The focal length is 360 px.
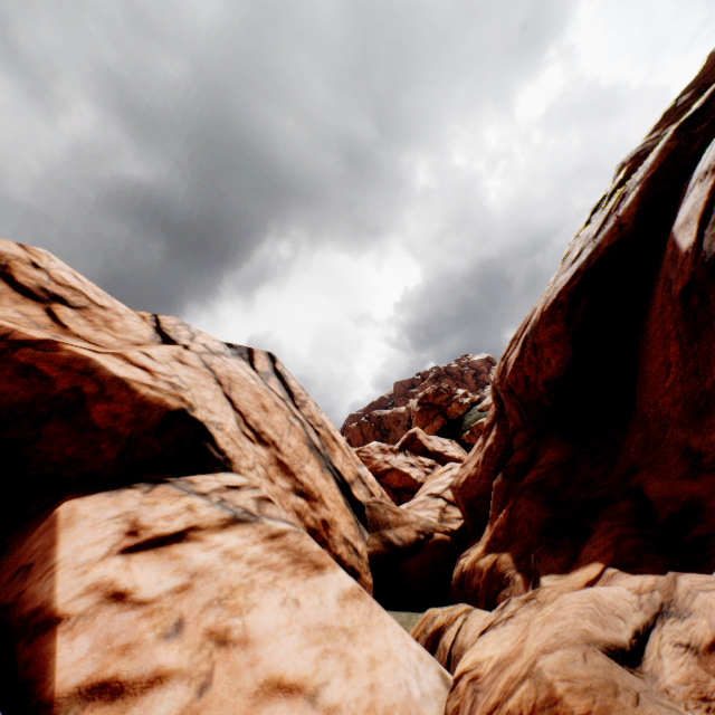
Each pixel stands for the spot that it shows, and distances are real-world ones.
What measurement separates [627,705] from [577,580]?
3.09 metres

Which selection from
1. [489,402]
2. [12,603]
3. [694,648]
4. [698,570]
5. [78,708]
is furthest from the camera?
[489,402]

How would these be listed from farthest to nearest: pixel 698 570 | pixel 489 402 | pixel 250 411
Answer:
pixel 489 402 → pixel 250 411 → pixel 698 570

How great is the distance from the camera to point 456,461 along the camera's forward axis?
33.3 metres

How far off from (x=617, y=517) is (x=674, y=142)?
6.62 m

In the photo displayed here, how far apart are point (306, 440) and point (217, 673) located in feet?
35.5

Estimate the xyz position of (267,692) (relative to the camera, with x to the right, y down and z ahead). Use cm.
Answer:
(-101, 375, 401)

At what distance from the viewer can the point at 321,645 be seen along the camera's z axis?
4.66m

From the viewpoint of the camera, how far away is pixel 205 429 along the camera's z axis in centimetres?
955

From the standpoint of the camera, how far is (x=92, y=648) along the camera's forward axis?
419cm

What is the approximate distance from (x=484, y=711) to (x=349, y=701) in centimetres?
189

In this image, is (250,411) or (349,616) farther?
(250,411)

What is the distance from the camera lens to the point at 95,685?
384 centimetres

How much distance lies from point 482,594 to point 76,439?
9.69m

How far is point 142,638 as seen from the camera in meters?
4.35

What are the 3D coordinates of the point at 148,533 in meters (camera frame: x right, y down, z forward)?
(-3.60, 3.02, 6.14)

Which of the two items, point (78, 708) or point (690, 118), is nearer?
point (78, 708)

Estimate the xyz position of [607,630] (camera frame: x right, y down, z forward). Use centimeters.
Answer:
(196, 214, 281)

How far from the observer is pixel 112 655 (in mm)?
4141

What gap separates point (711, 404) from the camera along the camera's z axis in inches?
176

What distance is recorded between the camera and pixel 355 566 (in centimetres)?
1239

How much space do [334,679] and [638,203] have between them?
8.96 meters

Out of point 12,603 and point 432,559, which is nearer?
point 12,603
